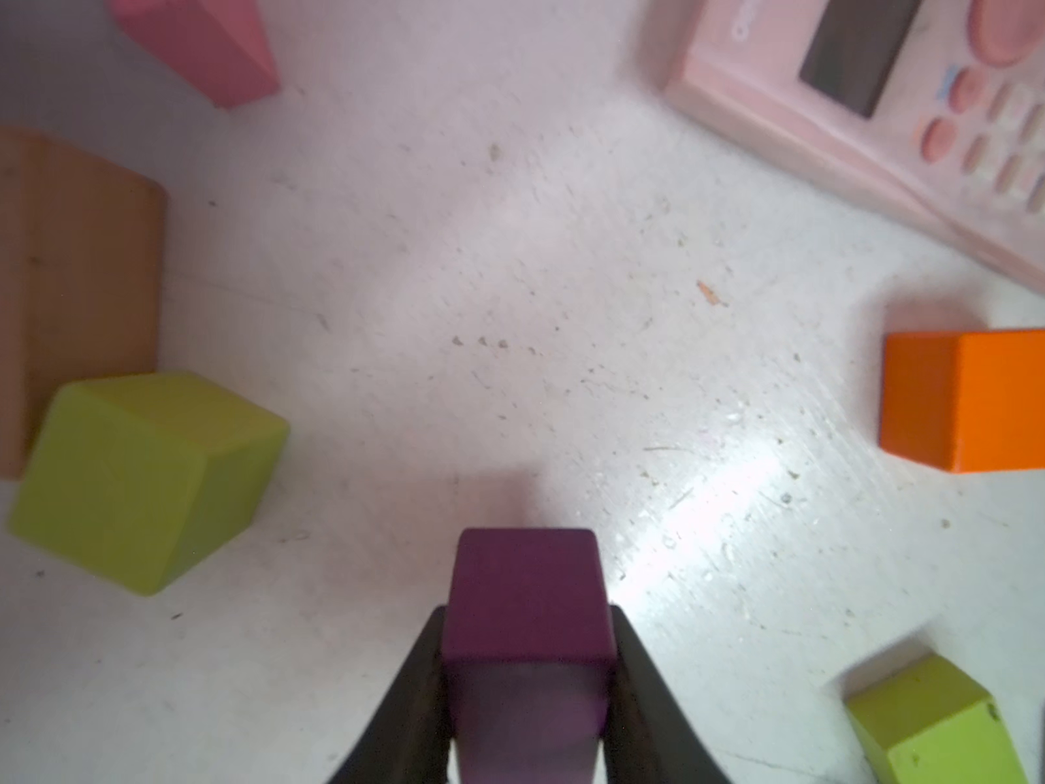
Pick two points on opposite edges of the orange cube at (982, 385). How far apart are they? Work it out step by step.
True size ≈ 2.9 cm
Endpoints: (981, 331), (985, 472)
Apparent size = √((985 − 981)² + (472 − 331)²) = 141 px
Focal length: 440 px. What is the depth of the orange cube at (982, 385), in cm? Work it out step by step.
Depth = focal length × true size ÷ apparent size = 440 × 2.9 ÷ 141 = 9.0 cm
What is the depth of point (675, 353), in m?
0.11
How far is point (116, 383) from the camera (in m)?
0.08
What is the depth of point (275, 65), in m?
0.10
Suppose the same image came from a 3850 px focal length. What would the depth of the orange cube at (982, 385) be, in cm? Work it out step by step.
Depth = focal length × true size ÷ apparent size = 3850 × 2.9 ÷ 141 = 79.2 cm
